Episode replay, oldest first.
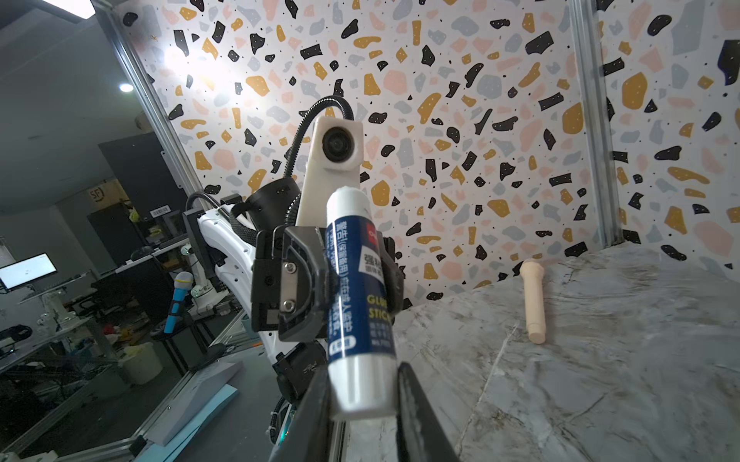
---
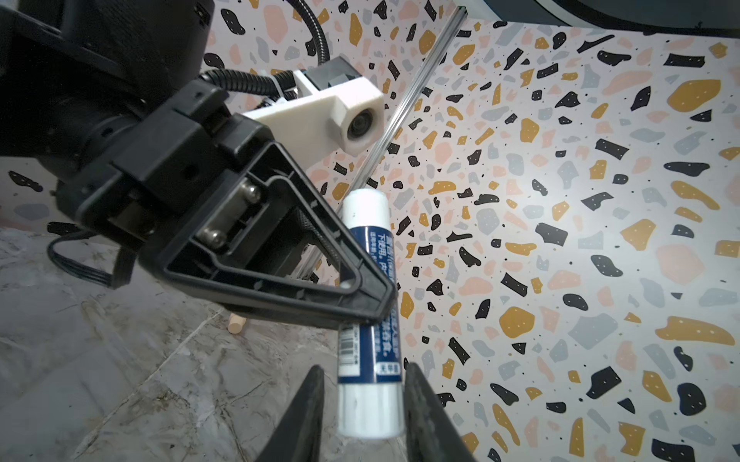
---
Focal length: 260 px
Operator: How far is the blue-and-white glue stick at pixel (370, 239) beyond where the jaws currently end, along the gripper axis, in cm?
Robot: Around 3.7 centimeters
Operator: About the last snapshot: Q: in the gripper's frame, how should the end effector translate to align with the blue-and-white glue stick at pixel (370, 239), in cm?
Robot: Right 0.4 centimeters, up 3.3 centimeters
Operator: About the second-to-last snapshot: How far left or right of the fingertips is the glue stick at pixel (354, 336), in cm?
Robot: Left 0.2 centimeters
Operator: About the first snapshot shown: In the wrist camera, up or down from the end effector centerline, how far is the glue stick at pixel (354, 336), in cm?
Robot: Up 1.6 centimeters
